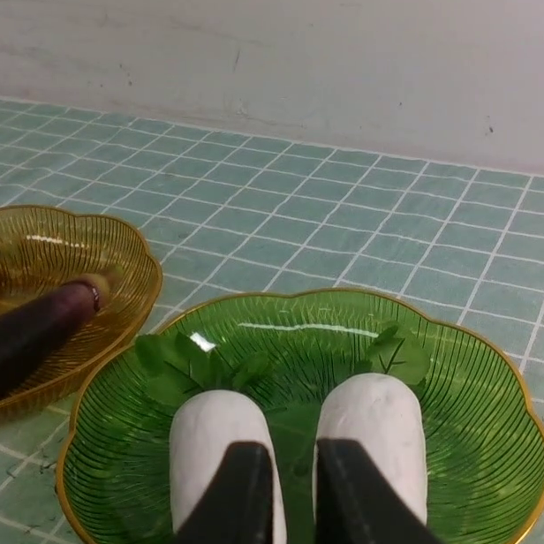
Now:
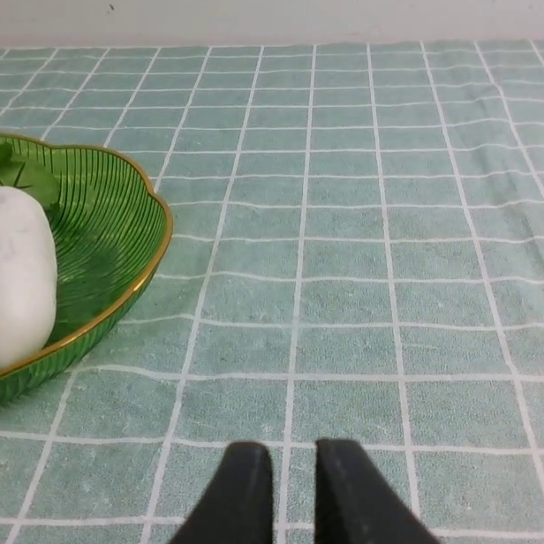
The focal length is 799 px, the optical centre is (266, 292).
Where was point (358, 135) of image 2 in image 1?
out of view
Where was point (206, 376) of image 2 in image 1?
out of view
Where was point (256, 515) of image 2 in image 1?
on the gripper
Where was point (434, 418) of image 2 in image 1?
out of view
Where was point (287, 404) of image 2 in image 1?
out of view
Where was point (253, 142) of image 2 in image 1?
out of view
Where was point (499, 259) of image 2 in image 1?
out of view
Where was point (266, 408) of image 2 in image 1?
out of view
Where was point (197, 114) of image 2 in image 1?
out of view
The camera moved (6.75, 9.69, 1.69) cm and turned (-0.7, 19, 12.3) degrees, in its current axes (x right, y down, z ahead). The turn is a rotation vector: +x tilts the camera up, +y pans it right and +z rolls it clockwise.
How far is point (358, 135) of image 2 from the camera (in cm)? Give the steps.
Same point in image 1: out of view, so can't triangulate
Depth by eye ≈ 59.7 cm
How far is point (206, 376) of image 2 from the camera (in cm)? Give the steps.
Same point in image 1: out of view, so can't triangulate
Depth by eye ≈ 36.1 cm
